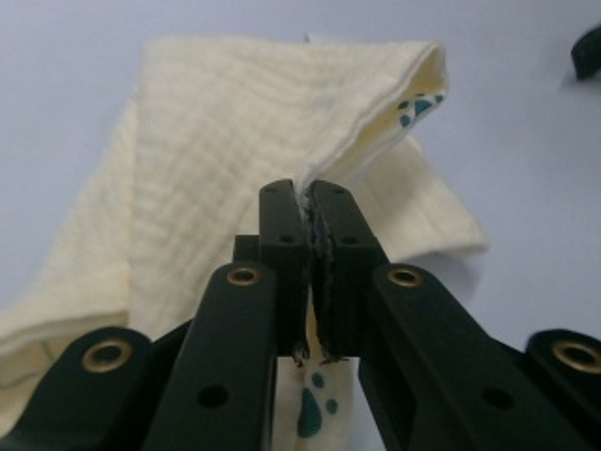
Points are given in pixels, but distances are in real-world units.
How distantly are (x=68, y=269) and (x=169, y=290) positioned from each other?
0.145 ft

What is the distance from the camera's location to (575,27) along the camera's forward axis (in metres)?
0.254

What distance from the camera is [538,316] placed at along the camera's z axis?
0.484ft

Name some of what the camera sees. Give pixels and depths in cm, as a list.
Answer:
- cloth (252,149): 16.9 cm

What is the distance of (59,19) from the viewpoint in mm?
240

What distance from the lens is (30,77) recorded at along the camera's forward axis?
0.209 meters

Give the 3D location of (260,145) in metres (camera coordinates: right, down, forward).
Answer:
(-0.017, -0.033, 0.170)

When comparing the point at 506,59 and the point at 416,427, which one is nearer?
the point at 416,427

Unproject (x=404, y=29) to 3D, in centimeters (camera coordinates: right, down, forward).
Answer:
(6.1, -11.7, 24.5)

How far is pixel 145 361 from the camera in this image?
0.058m

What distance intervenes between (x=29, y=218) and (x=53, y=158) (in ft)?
0.110

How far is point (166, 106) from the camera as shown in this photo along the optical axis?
7.08 inches

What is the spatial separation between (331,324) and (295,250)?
17 millimetres

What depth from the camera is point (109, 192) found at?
0.165 metres

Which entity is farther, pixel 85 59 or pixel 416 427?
pixel 85 59

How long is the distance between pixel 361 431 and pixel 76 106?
0.636 ft

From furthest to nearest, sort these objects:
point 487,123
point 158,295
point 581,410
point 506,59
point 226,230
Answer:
point 506,59 → point 487,123 → point 226,230 → point 158,295 → point 581,410

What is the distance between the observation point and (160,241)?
14.1 cm
